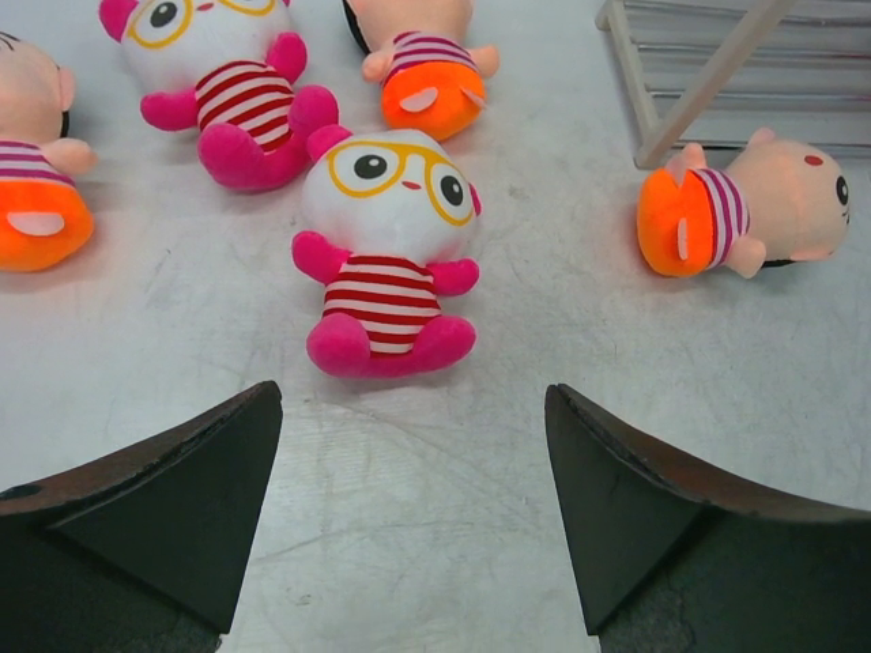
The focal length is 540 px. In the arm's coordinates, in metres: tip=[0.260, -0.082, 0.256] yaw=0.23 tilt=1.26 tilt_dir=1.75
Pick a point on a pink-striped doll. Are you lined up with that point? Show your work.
Pink-striped doll: pixel (215, 64)
Going straight down, the gripper lands at: (373, 479)
Offset right in the image ~ -0.134 m
Offset up in the image ~ 0.281 m
Image right, in the arm's axes = (cos(yaw), sin(yaw)) = (cos(0.23), sin(0.23)) = (0.974, 0.228)
Image up, in the arm's axes = (-sin(yaw), cos(yaw)) = (-0.228, 0.974)
Move = offset right * image right + offset up * image up = -0.134 * (0.974, 0.228) + 0.281 * (-0.228, 0.974) = (-0.195, 0.243) m
Target = tip + move = (0.260, -0.082) + (-0.195, 0.243) = (0.065, 0.161) m
Length of the move = sqrt((-0.195)**2 + 0.243**2) = 0.312 m
Lined up (within 0.02 m)? 0.312 >= 0.02, so no
